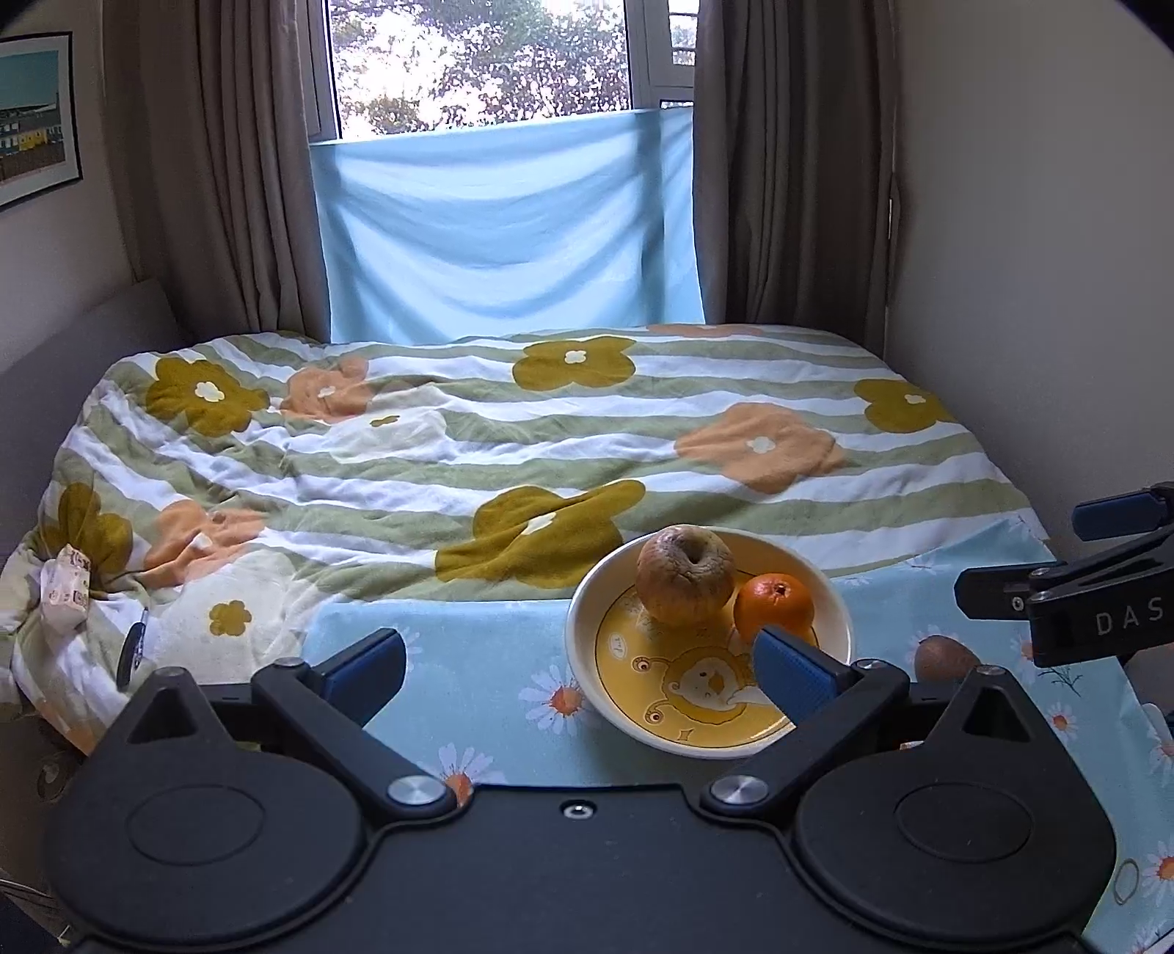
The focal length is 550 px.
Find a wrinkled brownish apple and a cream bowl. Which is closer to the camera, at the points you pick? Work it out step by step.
Wrinkled brownish apple: at (687, 574), depth ≈ 35.0 cm
Cream bowl: at (756, 555), depth ≈ 41.2 cm
Depths: 35.0 < 41.2
Answer: wrinkled brownish apple
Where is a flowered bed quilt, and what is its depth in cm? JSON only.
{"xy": [242, 485], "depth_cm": 90.6}
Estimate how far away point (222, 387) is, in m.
1.065
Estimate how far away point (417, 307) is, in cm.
152.1
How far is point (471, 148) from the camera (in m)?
1.254
